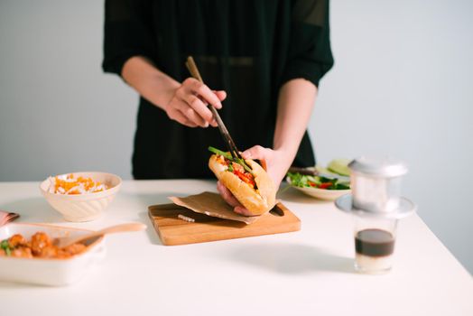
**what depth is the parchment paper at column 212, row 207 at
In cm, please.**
Roughly 126.0 centimeters

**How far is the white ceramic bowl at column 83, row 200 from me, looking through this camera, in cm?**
Roughly 118.7 centimeters

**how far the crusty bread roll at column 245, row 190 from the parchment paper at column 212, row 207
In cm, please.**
Roughly 8.7 centimeters

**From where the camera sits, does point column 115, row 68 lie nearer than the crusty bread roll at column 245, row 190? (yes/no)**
No

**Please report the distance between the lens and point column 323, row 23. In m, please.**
Roughly 1.525 meters

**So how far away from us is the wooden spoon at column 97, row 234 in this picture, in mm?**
Roughly 1050 millimeters

